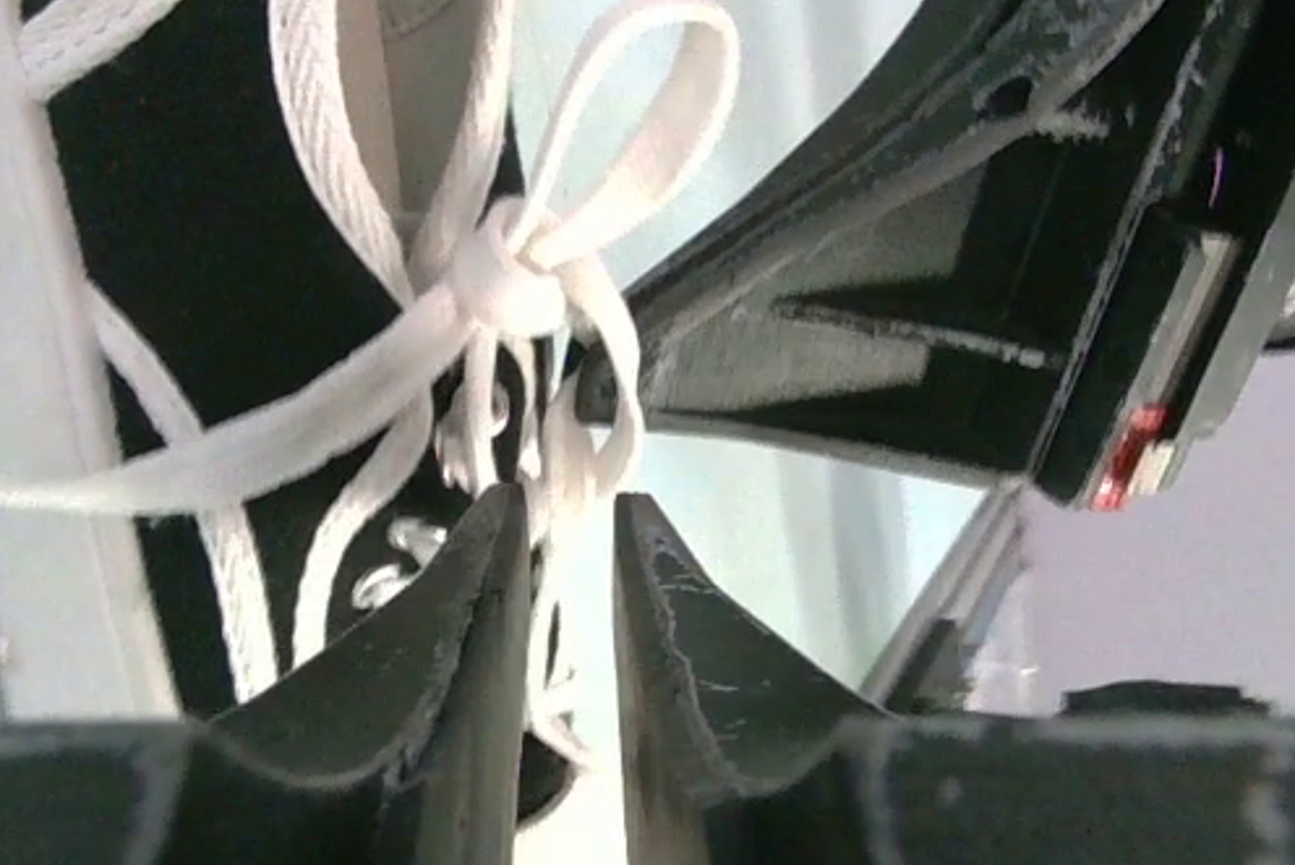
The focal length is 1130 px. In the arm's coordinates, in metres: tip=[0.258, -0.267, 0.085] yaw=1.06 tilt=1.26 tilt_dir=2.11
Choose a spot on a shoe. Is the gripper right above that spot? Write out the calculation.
Shoe: pixel (345, 299)
Going straight down, the gripper lands at: (171, 506)
Gap right in the image ≈ -0.026 m (measured parallel to the ground, though from here the point appears right of the landing spot)
Gap up in the image ≈ 0.027 m
Image right, in the arm's axes = (cos(yaw), sin(yaw)) = (cos(1.06), sin(1.06)) = (0.489, 0.872)
Image up, in the arm's axes = (-sin(yaw), cos(yaw)) = (-0.872, 0.489)
Move = gap right · image right + gap up · image up = -0.026 · (0.489, 0.872) + 0.027 · (-0.872, 0.489) = (-0.036, -0.009) m
New position = tip + move = (0.258, -0.267) + (-0.036, -0.009) = (0.222, -0.276) m
Length of the move = √((-0.036)² + (-0.009)²) = 0.037 m
Lined up (within 0.02 m)? 0.037 ≥ 0.02, so no
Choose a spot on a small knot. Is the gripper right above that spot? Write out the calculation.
Small knot: pixel (505, 291)
Going straight down, the gripper lands at: (171, 506)
Gap right in the image ≈ -0.011 m (measured parallel to the ground, though from here the point appears right of the landing spot)
Gap up in the image ≈ 0.028 m
Image right, in the arm's axes = (cos(yaw), sin(yaw)) = (cos(1.06), sin(1.06)) = (0.489, 0.872)
Image up, in the arm's axes = (-sin(yaw), cos(yaw)) = (-0.872, 0.489)
Move = gap right · image right + gap up · image up = -0.011 · (0.489, 0.872) + 0.028 · (-0.872, 0.489) = (-0.030, 0.004) m
New position = tip + move = (0.258, -0.267) + (-0.030, 0.004) = (0.228, -0.263) m
Length of the move = √((-0.030)² + 0.004²) = 0.030 m
Lined up (within 0.02 m)? 0.030 ≥ 0.02, so no
